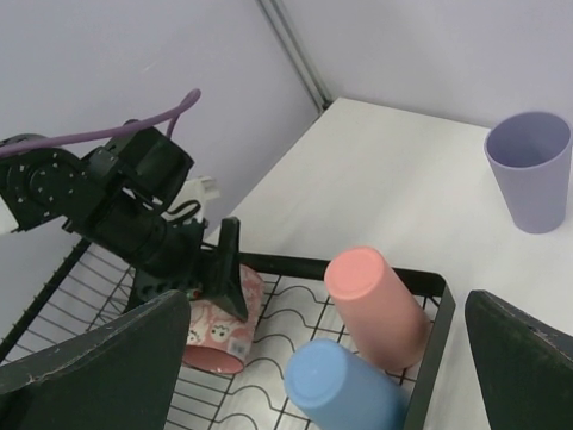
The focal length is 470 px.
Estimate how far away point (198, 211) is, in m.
0.543
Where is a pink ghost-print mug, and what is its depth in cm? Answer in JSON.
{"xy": [220, 340], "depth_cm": 53.0}
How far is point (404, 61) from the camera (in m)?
0.711
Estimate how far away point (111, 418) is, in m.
0.097
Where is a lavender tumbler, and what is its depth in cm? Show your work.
Location: (527, 149)
Endpoints: (528, 112), (528, 232)
Size in pixels = 232 - 112 = 120 px
Physical size: about 14.1 cm
Distance = focal length * physical size / size in pixels = 470 * 14.1 / 120 = 55.2 cm
